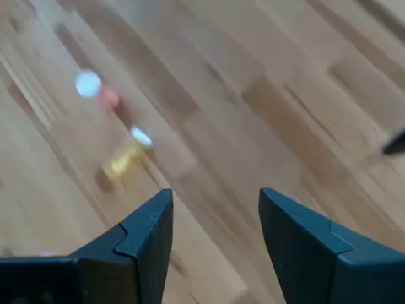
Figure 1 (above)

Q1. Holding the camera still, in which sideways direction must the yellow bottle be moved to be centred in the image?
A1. Right

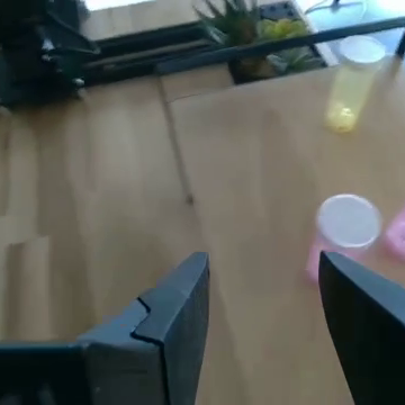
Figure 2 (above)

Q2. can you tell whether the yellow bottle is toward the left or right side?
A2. Right

